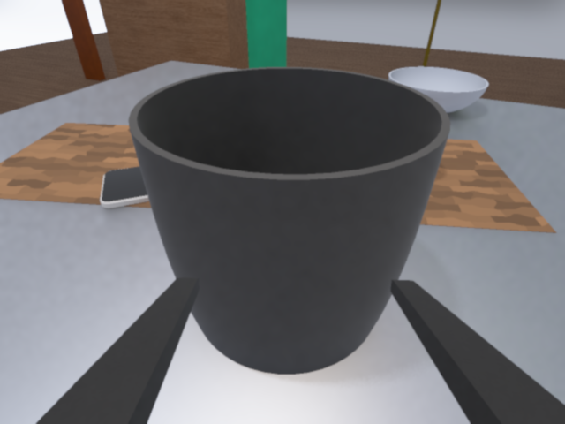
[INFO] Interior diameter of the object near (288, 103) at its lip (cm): 16
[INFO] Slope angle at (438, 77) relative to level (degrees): 66
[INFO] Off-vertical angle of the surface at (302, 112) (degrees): 1
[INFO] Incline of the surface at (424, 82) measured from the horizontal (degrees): 52
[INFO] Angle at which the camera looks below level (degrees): 36
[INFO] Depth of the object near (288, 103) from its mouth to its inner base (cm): 15
